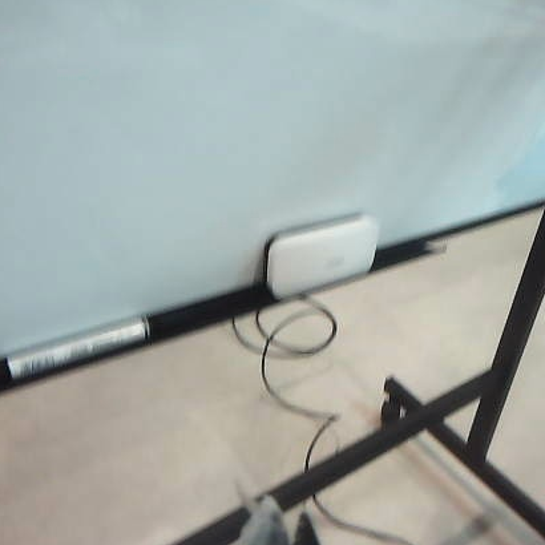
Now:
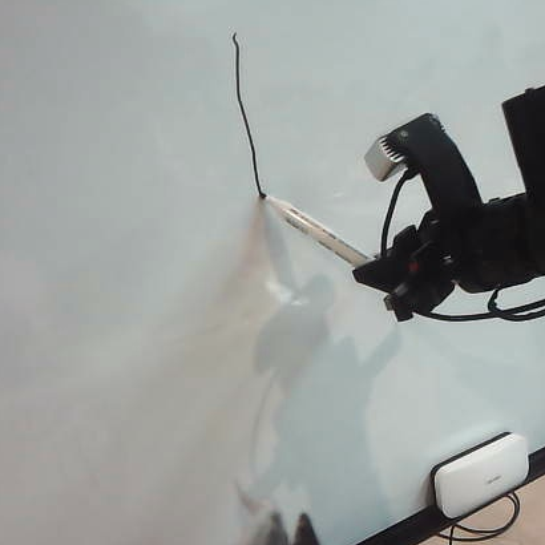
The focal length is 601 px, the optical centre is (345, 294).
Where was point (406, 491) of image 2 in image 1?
[231, 260]
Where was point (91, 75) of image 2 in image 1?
out of view
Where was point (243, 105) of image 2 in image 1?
out of view
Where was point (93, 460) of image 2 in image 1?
out of view
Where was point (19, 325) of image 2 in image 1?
out of view
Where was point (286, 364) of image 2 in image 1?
[83, 34]
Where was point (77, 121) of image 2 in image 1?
out of view
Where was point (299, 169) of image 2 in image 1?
out of view
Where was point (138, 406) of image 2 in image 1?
out of view
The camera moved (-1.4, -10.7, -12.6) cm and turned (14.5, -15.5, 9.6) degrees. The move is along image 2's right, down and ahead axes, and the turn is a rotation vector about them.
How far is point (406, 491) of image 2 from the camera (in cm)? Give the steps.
Same point in image 1: (231, 260)
Lens distortion: small
Corrected for the turn = (231, 260) rotated by (-14.5, 15.5, -9.6) degrees = (403, 419)
Shift in y = 419 - 491 = -72 px
Pixels from centre = 419 - 294 = 125 px
Depth = (focal length * move down - pixels from centre * move ahead) / shift = (601 * (-10.7) - 125 * (-12.6)) / (-72) = (-6430.7 - (-1575)) / (-72) = -4855.7 / (-72) = 67.4 cm
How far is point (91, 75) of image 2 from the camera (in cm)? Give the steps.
Same point in image 1: out of view, so can't triangulate
Estimated depth ≈ 44.3 cm
